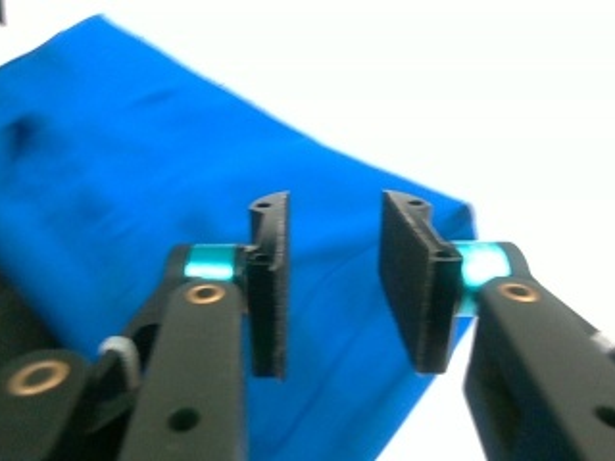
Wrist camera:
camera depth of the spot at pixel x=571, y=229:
21.2 centimetres
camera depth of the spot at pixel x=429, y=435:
17.6 centimetres
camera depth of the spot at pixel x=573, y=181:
23.1 centimetres
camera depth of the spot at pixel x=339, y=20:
34.2 centimetres
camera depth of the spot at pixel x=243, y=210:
24.4 centimetres
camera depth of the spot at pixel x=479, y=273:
8.0 centimetres
